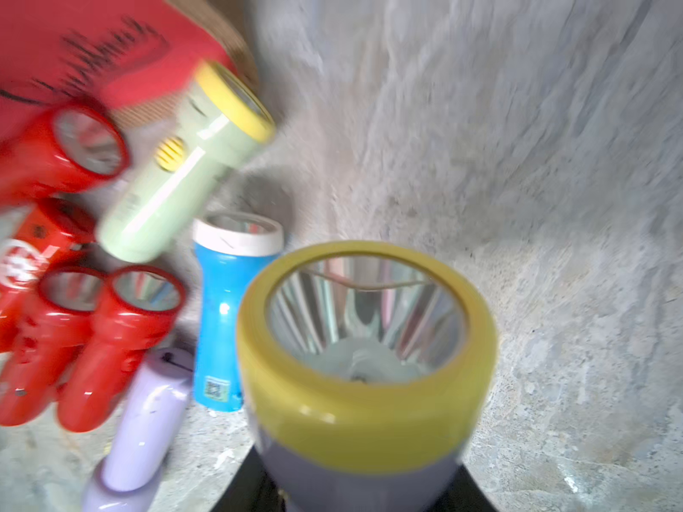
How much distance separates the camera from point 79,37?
0.475 feet

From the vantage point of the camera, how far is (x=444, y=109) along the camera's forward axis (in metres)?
0.170

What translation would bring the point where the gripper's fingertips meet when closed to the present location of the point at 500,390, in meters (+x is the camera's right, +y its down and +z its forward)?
(0.102, 0.032, 0.091)

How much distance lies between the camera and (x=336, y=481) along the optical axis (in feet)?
0.175

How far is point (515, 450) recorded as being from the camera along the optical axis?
0.625ft

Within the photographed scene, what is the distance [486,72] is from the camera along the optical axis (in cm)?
16.4

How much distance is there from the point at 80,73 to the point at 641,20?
12.29 inches

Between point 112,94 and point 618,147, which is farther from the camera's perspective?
point 112,94

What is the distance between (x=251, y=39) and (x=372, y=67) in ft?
0.262

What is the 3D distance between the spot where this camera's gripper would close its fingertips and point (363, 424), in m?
0.048

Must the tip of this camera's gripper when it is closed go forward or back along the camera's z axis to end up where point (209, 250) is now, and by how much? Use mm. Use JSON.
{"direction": "forward", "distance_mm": 62}

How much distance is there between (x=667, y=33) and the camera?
0.489ft

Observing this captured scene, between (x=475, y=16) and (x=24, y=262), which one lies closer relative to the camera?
(x=475, y=16)

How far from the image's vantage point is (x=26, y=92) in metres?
0.170

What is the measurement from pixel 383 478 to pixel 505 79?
0.634 ft

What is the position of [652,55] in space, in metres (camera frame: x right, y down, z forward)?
(0.168, -0.101, 0.151)

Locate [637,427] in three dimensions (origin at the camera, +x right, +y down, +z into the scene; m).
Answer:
(0.184, 0.100, 0.177)

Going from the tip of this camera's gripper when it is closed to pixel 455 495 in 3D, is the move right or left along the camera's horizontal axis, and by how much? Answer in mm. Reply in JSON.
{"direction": "right", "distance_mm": 20}

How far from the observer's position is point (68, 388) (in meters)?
0.201

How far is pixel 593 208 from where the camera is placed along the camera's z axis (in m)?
0.165

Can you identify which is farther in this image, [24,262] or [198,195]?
[24,262]

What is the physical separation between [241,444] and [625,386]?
0.859 feet

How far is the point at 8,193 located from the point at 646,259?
407 millimetres

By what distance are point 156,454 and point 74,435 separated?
0.340 ft

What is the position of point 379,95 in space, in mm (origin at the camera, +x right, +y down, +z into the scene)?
(23, -92, 175)
